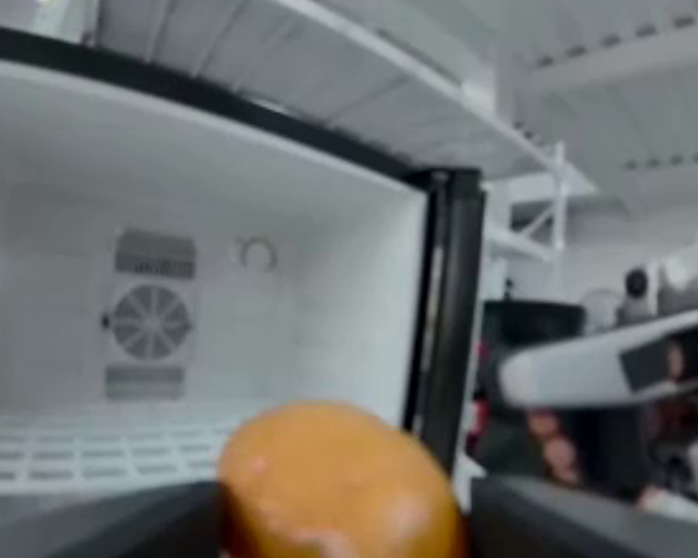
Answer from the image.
The photo places the open white fridge at x=8, y=230 at a depth of 298 millimetres.
Along the optical axis, the spot at x=635, y=220 is offset behind the spot at x=467, y=329 by 3745 millimetres.
Of the pair the spot at x=49, y=113 and the orange-yellow round fruit at x=342, y=528, the one farther out is the spot at x=49, y=113.
The spot at x=34, y=493 has a depth from the camera of 167 millimetres.
The spot at x=182, y=554 is at a depth of 62 millimetres.
The distance of the spot at x=630, y=421 from the orange-yellow round fruit at x=342, y=528 is about 168 millimetres.
Comparing the spot at x=668, y=365 with the spot at x=630, y=421, the nearer to the camera is the spot at x=668, y=365.
